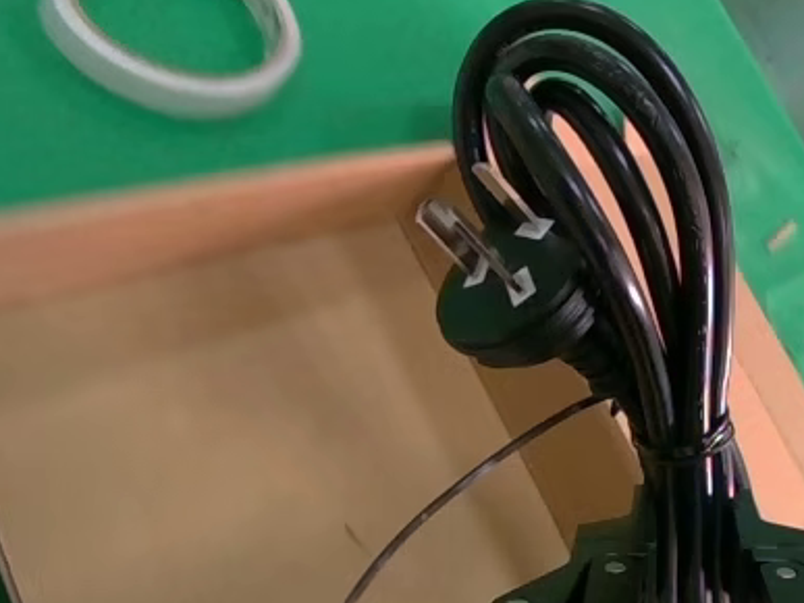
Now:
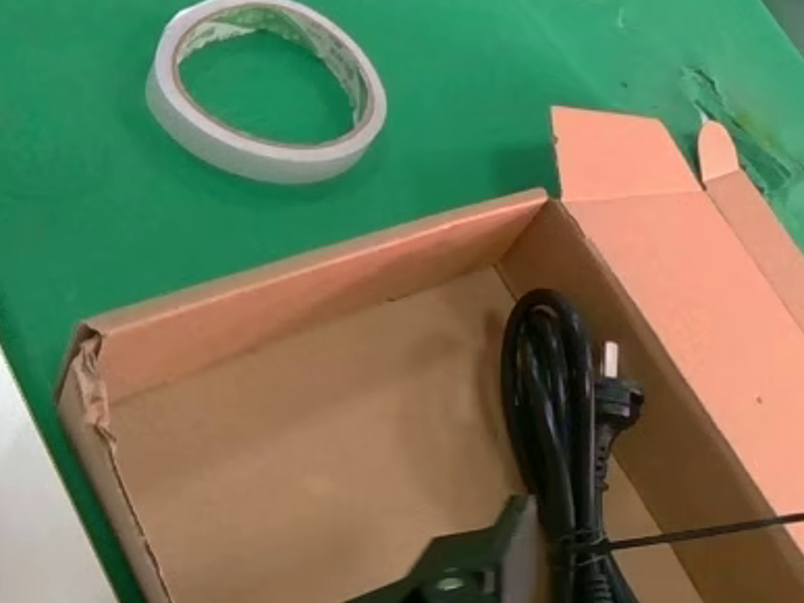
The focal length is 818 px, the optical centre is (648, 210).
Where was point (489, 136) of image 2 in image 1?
[408, 89]
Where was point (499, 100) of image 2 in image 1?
[424, 55]
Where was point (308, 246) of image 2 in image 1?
[200, 179]
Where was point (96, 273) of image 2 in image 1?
out of view
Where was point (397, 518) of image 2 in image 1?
[263, 458]
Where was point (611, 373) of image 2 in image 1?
hidden
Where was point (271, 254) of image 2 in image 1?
[159, 184]
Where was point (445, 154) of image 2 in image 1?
[359, 103]
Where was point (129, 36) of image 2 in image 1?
out of view
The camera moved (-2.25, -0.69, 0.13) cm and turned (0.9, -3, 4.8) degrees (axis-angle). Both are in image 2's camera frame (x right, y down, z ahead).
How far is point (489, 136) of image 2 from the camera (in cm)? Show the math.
In image 1: (408, 89)
Lens distortion: small
With the camera's turn undone = (408, 89) rotated by (-0.9, 3, -4.8) degrees = (446, 122)
Disparity in x = 446 - 489 = -43 px
Pixels from centre = 446 - 648 = -202 px
Depth = (focal length * move right - pixels from centre * move ahead) / disparity = (818 * (-2.25) - (-202) * 0.13) / (-43) = (-1840.5 - (-26.26)) / (-43) = -1814.24 / (-43) = 42.2 cm
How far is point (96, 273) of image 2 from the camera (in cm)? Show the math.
In image 1: out of view, so can't triangulate
Depth by eye: about 26.6 cm
